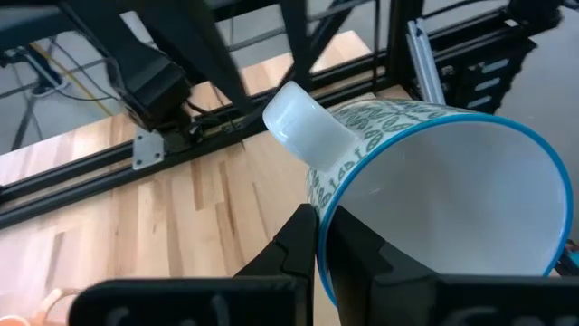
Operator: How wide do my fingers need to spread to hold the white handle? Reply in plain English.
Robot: Measured across, the white handle comes to 1.9 cm.
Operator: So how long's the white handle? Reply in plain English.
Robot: In real life, the white handle is about 3.2 cm long.
